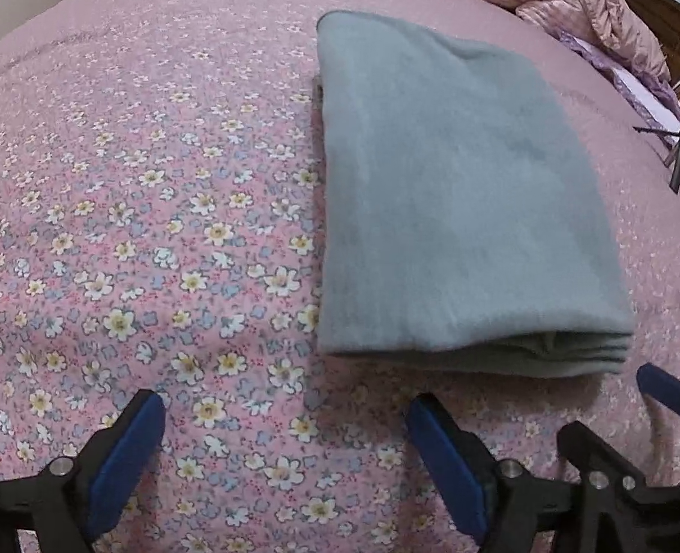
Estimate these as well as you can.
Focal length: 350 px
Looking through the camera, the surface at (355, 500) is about 0.10 m away.
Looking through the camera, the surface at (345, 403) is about 0.12 m away.
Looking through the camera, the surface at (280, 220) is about 0.15 m away.
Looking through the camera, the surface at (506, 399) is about 0.13 m away.
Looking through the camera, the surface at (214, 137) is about 0.17 m away.
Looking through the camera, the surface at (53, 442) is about 0.08 m away.
